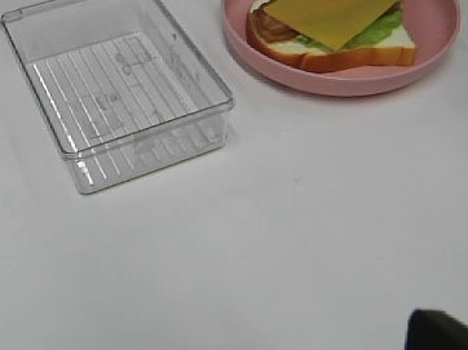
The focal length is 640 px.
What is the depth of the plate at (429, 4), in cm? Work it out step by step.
Actual size ≈ 20.2 cm
Edges: (223, 20), (459, 20)
Size in pixels = 459 - 223 = 236 px
Distance = focal length · actual size / size in pixels = 640 · 20.2 / 236 = 54.8 cm
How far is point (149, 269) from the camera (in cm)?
42.7
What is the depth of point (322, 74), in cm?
54.6
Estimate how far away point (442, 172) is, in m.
0.476
